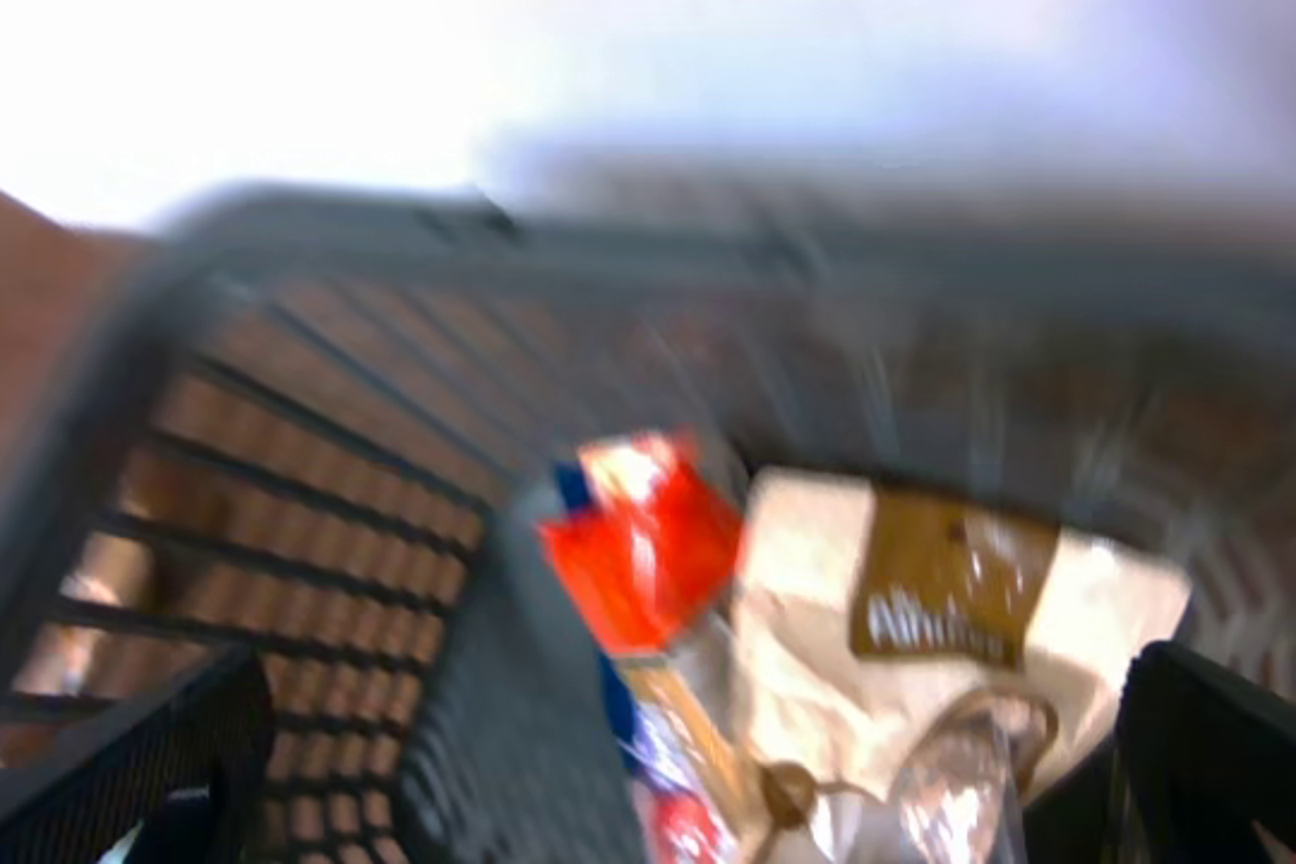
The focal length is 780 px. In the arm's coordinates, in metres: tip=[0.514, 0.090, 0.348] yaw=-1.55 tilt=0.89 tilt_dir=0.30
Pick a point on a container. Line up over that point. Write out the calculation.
Container: at (358, 351)
Going straight down, the gripper lands at: (890, 756)
Gap right in the picture ≈ -0.216 m
Gap up in the picture ≈ 0.168 m
Picture right, in the arm's axes = (cos(yaw), sin(yaw)) = (cos(-1.55), sin(-1.55)) = (0.021, -1.000)
Picture up, in the arm's axes = (-sin(yaw), cos(yaw)) = (1.000, 0.021)
Move = gap right × picture right + gap up × picture up = -0.216 × (0.021, -1.000) + 0.168 × (1.000, 0.021) = (0.163, 0.220) m
New position = tip + move = (0.514, 0.090) + (0.163, 0.220) = (0.677, 0.310) m
Length of the move = √(0.163² + 0.220²) = 0.274 m
Lined up already (within 0.02 m)? 0.274 ≥ 0.02, so no
